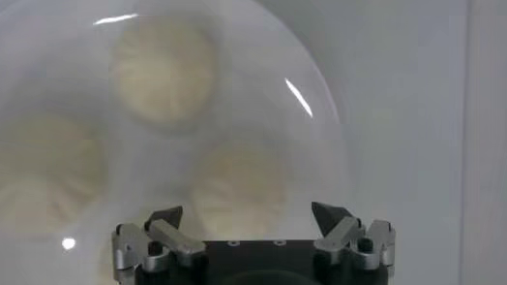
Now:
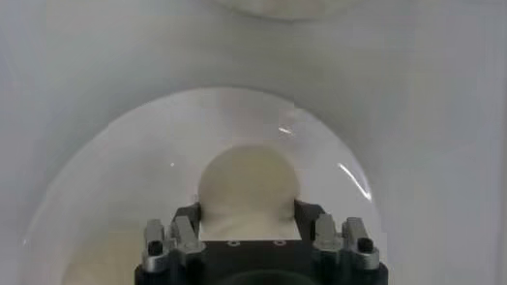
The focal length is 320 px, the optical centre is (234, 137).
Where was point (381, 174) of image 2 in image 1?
[343, 86]
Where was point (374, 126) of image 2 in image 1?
[335, 35]
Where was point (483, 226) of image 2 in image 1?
[449, 148]
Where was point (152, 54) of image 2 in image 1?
out of view
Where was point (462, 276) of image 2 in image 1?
[429, 198]
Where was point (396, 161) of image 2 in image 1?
[358, 74]
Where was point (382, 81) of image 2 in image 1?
out of view
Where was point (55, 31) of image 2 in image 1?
out of view
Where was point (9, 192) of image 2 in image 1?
out of view
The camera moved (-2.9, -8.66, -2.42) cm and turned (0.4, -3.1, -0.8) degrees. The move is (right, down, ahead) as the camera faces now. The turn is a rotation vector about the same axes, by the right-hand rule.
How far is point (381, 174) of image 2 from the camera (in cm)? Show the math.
Match in image 1: (343, 86)
Lens distortion: small
With the camera's turn undone = (343, 86) rotated by (-0.4, 3.1, 0.8) degrees = (363, 89)
Shift in y = 89 − 174 = -85 px
Pixels from centre = 89 − 137 = -48 px
Depth = (focal length × move down − pixels from centre × move ahead) / shift = (320 × (-8.66) − (-48) × (-2.42)) / (-85) = (-2771.2 − 116.16) / (-85) = -2887.36 / (-85) = 34.0 cm
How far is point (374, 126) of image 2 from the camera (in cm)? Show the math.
Match in image 1: (335, 35)
Lens distortion: small
With the camera's turn undone = (335, 35) rotated by (-0.4, 3.1, 0.8) degrees = (356, 37)
Shift in y = 37 − 126 = -89 px
Pixels from centre = 37 − 137 = -100 px
Depth = (focal length × move down − pixels from centre × move ahead) / shift = (320 × (-8.66) − (-100) × (-2.42)) / (-89) = (-2771.2 − 242) / (-89) = -3013.2 / (-89) = 33.9 cm
